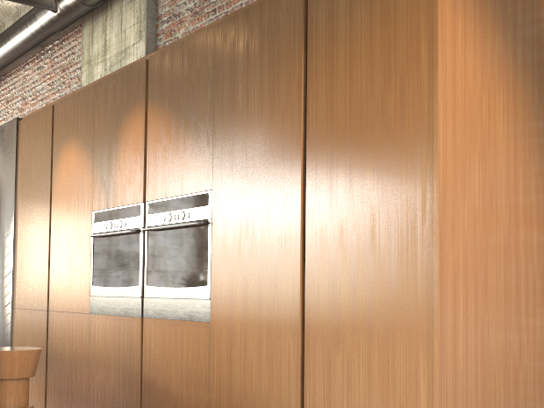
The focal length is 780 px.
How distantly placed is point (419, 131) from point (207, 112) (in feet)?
5.90

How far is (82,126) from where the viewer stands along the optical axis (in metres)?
6.38

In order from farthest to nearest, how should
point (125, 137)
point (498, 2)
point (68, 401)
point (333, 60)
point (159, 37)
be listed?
point (159, 37) > point (68, 401) > point (125, 137) > point (333, 60) > point (498, 2)

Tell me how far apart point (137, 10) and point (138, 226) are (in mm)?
2913

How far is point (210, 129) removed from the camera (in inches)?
188

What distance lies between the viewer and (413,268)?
333cm

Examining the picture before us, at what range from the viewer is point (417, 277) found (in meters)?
3.31

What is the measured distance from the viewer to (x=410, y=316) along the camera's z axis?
3.32 meters

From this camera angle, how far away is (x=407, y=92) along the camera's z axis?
3.45m

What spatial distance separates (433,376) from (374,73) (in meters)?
1.41

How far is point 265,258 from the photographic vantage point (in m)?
4.22

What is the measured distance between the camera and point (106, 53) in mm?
8071

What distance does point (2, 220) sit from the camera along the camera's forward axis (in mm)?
7841

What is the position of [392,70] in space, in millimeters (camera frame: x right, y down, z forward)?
(546, -601, 3539)

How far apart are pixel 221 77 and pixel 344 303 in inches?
68.3

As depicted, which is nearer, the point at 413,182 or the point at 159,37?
the point at 413,182

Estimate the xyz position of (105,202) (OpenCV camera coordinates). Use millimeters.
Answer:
(-1254, -10, 5931)

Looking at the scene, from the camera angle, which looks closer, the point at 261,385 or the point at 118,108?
the point at 261,385

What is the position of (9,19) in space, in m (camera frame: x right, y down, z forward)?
(-3.51, -2.46, 10.71)

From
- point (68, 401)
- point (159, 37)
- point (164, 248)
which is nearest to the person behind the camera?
point (164, 248)

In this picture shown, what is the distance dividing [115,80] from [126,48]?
187 centimetres

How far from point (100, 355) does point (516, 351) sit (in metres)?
3.38

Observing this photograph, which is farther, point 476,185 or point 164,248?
point 164,248
